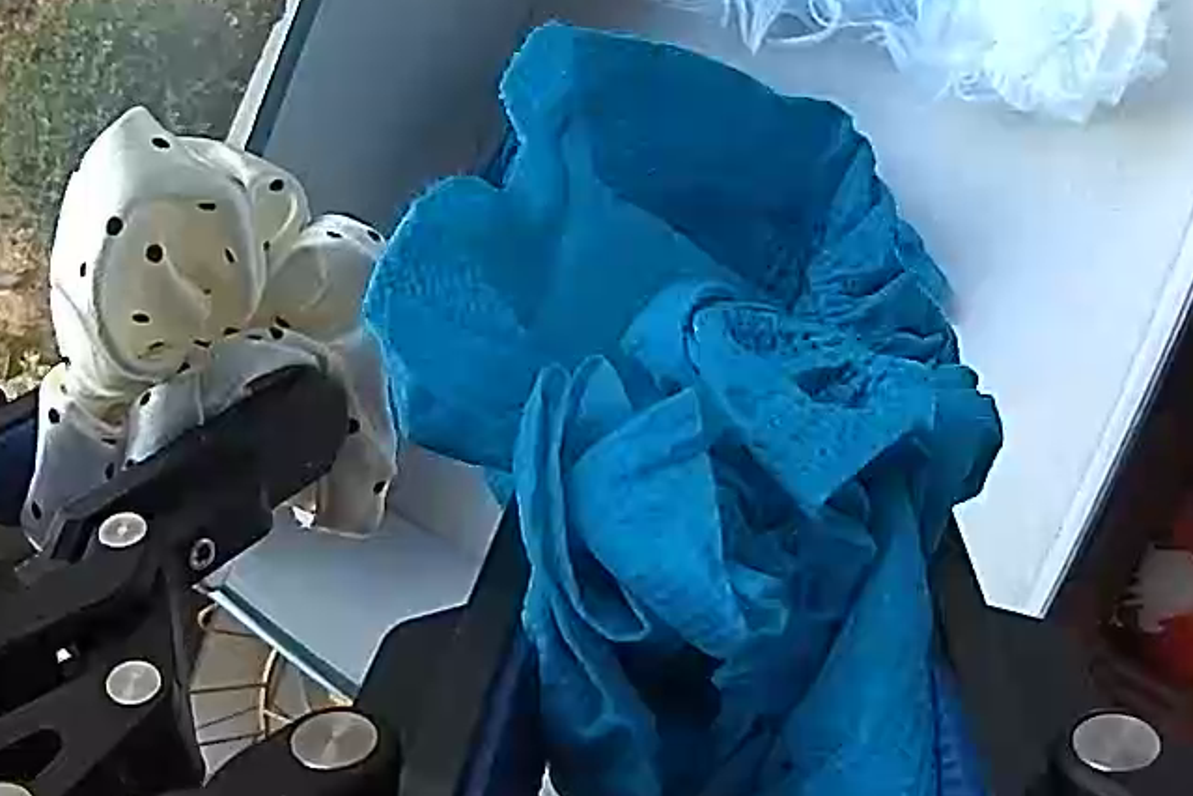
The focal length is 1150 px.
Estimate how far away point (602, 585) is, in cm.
9.7
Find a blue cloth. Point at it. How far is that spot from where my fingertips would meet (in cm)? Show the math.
Where the fingertips would meet: pixel (744, 544), depth ≈ 12.9 cm
Blue cloth: pixel (686, 320), depth ≈ 10.9 cm
Ahead = object depth - fingertip depth = 10.9 - 12.9 = -2.0 cm
Right of the fingertips ≈ -0.6 cm
Down from the fingertips ≈ -2.8 cm
Distance = sqrt(ahead^2 + right^2 + down^2) = sqrt((-2.0)^2 + (-0.6)^2 + (-2.8)^2) = 3.5 cm
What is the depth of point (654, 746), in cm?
9.4
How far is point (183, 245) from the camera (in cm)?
15.1
